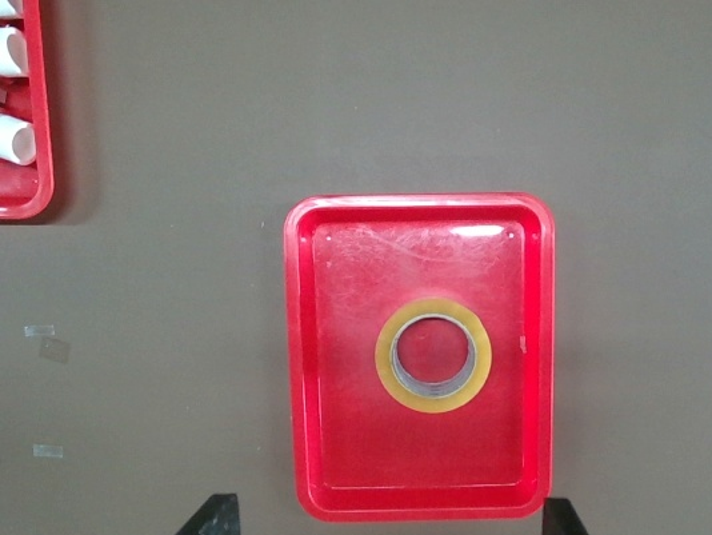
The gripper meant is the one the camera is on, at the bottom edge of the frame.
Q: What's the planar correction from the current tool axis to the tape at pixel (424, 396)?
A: right: 9 millimetres / down: 52 millimetres
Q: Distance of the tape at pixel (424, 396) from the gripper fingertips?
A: 341 millimetres
